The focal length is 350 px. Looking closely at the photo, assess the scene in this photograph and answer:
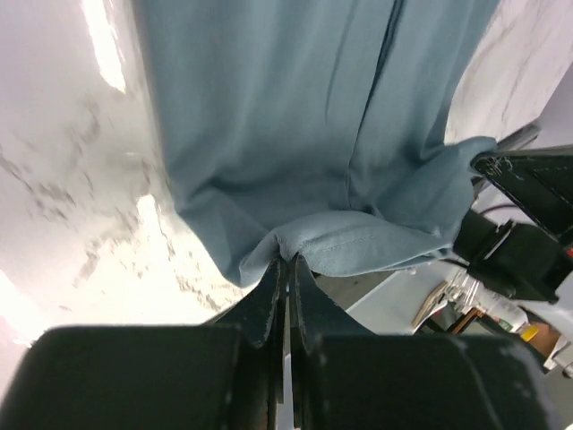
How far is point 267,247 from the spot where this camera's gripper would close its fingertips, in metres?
0.01

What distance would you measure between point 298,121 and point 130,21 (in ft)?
0.33

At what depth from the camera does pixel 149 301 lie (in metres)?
0.20

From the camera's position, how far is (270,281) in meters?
0.11

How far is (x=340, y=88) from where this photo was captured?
20.2 centimetres

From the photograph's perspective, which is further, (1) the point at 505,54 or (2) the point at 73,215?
(1) the point at 505,54

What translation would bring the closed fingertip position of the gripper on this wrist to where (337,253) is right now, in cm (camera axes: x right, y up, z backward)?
(2.6, 0.0, -3.3)

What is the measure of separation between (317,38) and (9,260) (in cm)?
16.3

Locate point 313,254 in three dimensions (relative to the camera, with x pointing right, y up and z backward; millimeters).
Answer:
(11, -19, -171)

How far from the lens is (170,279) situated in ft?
0.65

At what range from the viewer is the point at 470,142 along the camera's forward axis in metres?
0.27

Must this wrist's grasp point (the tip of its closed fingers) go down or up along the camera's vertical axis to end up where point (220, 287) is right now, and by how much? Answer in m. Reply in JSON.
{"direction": "down", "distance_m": 0.029}

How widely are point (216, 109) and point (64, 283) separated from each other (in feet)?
0.34

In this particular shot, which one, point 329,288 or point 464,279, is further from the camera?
point 464,279

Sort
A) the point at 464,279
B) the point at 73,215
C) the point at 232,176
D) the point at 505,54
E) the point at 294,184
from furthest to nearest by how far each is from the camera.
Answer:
the point at 464,279 > the point at 505,54 > the point at 294,184 > the point at 232,176 > the point at 73,215

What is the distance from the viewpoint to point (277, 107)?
7.10 inches

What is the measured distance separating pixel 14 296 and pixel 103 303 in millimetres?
40

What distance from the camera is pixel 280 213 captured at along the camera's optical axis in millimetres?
205

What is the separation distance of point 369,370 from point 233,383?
1.4cm

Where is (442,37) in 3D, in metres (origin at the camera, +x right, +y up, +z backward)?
(0.105, 0.125, -0.242)

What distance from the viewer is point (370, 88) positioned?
0.718 ft

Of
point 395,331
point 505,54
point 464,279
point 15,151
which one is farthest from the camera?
point 464,279

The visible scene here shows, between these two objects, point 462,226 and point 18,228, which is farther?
point 462,226

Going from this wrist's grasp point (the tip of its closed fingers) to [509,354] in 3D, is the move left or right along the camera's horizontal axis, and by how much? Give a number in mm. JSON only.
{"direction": "right", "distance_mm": 22}

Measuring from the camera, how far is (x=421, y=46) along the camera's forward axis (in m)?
0.23

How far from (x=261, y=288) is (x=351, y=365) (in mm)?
72

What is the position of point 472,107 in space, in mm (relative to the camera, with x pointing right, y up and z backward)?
(183, 110, -352)
